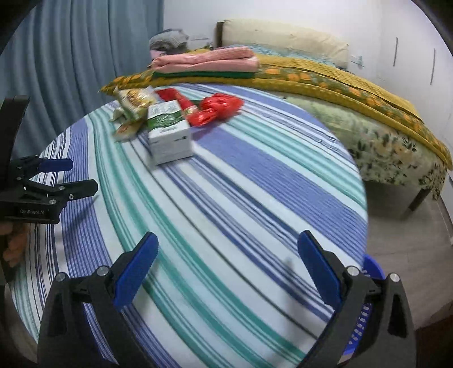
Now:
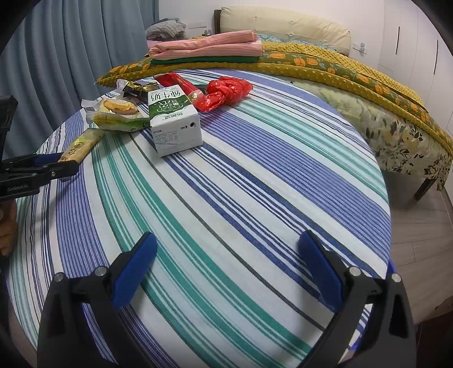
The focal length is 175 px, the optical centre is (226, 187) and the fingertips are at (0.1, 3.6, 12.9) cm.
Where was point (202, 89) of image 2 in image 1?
[197, 104]
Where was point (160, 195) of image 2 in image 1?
[157, 200]
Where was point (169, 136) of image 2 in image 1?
[164, 147]
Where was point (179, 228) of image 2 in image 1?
[175, 232]
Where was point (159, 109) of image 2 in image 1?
[157, 122]
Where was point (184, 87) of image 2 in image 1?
[181, 102]
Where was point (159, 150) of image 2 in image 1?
[155, 158]
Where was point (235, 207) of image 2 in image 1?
[219, 211]
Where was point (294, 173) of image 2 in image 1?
[272, 182]
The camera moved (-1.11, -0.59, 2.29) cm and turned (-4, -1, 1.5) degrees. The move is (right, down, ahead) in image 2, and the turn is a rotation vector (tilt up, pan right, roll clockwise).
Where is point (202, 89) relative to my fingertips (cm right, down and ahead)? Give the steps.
In image 1: (197, 104)
Lens distortion: too large to triangulate
Depth: about 24.5 cm
Right of the camera: about -3.8 cm
Down from the camera: about -15.6 cm
Offset = (right, down, depth) - fingertips = (-3.8, -15.6, 24.5) - (0.1, 3.6, 12.9) = (-3.9, -19.2, 11.6) cm
Between the fingers? no
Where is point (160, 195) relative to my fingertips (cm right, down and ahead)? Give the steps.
In image 1: (157, 200)
Lens distortion: small
With the camera's turn undone = (157, 200) rotated by (4, 1, -1.5) degrees = (161, 189)
Shift in y = 189 - 195 = -6 px, too small to triangulate
Depth: about 13.9 cm
Right of the camera: about -5.5 cm
Down from the camera: about 0.7 cm
Offset = (right, down, depth) - fingertips = (-5.5, 0.7, 13.9) - (0.1, 3.6, 12.9) = (-5.6, -2.9, 1.0) cm
Between the fingers? no
